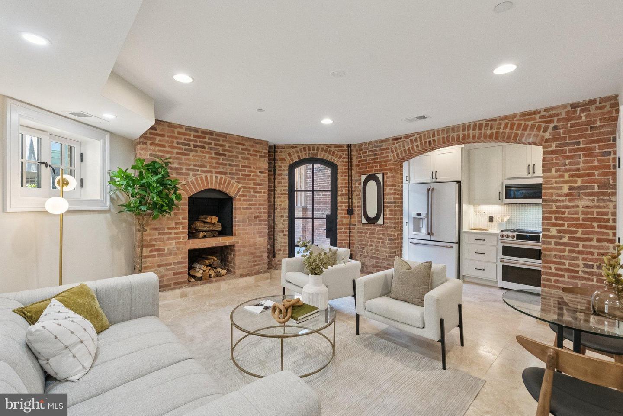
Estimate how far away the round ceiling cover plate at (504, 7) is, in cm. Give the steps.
Edge pixels: (493, 10), (513, 3)
True span ≈ 11.6 cm
Span in the image = √((513 - 493)² + (10 - 3)²) = 21 px
Focal length ≈ 280 px
Depth = focal length × true span / span in the image = 280 × 11.6 / 21 = 154.7 cm
